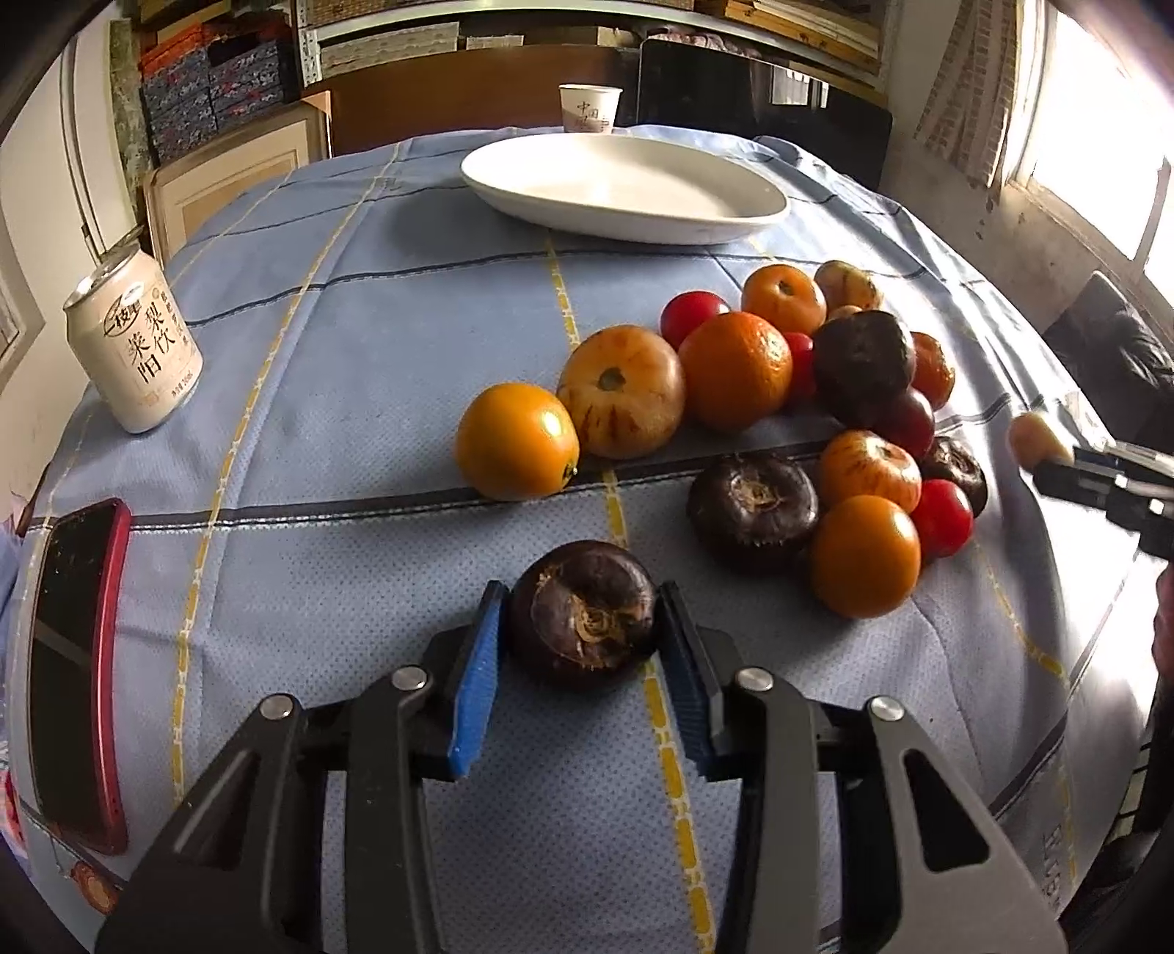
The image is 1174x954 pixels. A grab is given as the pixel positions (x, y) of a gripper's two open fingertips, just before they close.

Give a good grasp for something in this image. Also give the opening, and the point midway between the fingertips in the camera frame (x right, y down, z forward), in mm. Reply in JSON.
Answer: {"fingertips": [[758, 448], [846, 673]], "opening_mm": 90, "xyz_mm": [72, 20, 134]}

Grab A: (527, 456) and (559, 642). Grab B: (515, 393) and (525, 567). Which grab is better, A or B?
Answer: B

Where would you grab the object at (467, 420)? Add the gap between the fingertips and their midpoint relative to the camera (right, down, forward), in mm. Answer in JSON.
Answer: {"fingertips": [[419, 463], [626, 474]], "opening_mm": 69, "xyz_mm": [-20, -5, 146]}

